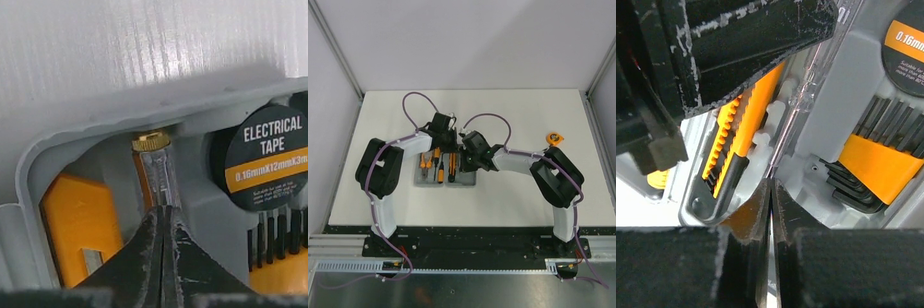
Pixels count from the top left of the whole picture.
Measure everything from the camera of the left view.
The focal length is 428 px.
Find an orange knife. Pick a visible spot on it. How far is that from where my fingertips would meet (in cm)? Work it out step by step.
Where the fingertips would meet: at (163, 217), depth ~ 14.9 cm
Orange knife: at (78, 218), depth ~ 15.6 cm
Ahead = object depth - fingertip depth = 15.6 - 14.9 = 0.7 cm
Right of the fingertips ~ -3.1 cm
Down from the fingertips ~ 0.1 cm
Total distance = sqrt(ahead**2 + right**2 + down**2) = sqrt(0.7**2 + (-3.1)**2 + 0.1**2) = 3.2 cm
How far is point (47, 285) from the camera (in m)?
0.15
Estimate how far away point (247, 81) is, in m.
0.17
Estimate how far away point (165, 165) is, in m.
0.16
